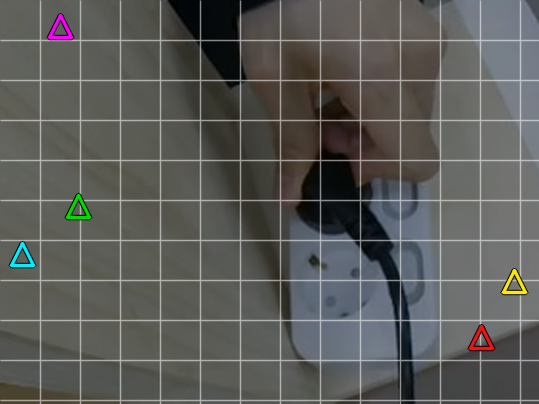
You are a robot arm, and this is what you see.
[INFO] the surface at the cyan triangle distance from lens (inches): 5
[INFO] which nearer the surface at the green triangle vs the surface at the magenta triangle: surface at the green triangle
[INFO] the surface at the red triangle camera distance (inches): 13
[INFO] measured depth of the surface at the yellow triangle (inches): 13
